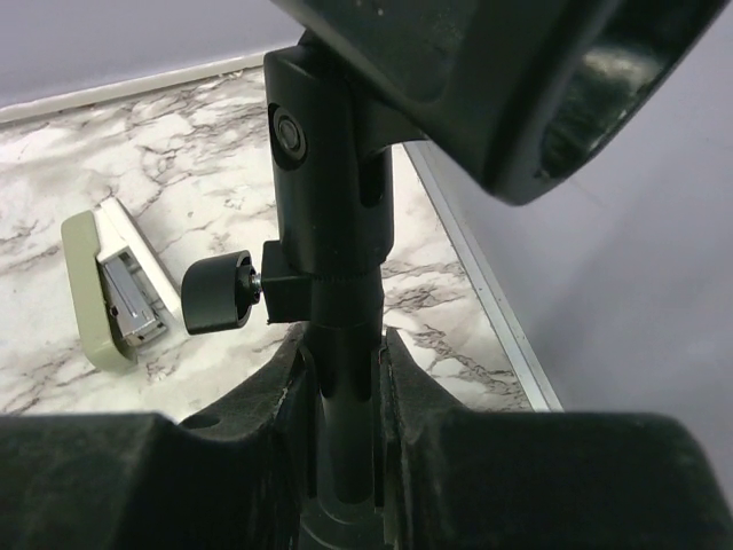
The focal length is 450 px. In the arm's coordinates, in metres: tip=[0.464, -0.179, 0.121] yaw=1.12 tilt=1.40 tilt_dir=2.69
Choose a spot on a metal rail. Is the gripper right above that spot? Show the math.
Metal rail: pixel (481, 262)
Spot straight below the gripper: (352, 337)
Error right in the picture ≈ 0.075 m
Error up in the picture ≈ 0.094 m
Picture right, in the arm's axes = (cos(yaw), sin(yaw)) = (cos(1.12), sin(1.12)) = (0.436, 0.900)
Picture up, in the arm's axes = (-sin(yaw), cos(yaw)) = (-0.900, 0.436)
Move = error right · picture right + error up · picture up = 0.075 · (0.436, 0.900) + 0.094 · (-0.900, 0.436) = (-0.052, 0.108) m
New position = tip + move = (0.464, -0.179) + (-0.052, 0.108) = (0.412, -0.071) m
Length of the move = √((-0.052)² + 0.108²) = 0.120 m
Lined up (within 0.02 m)? 0.120 ≥ 0.02, so no
